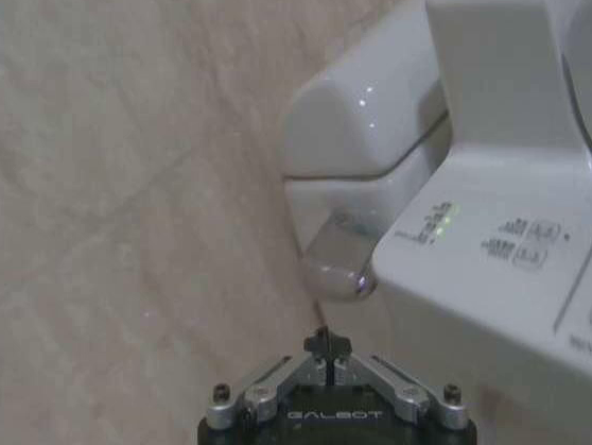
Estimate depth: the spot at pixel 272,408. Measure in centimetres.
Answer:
12.7 cm.
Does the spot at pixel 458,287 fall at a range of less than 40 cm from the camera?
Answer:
Yes.
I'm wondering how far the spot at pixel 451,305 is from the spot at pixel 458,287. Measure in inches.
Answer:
0.4 in.
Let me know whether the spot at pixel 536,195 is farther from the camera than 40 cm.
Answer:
No.
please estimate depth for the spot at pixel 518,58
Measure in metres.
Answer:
0.216 m.
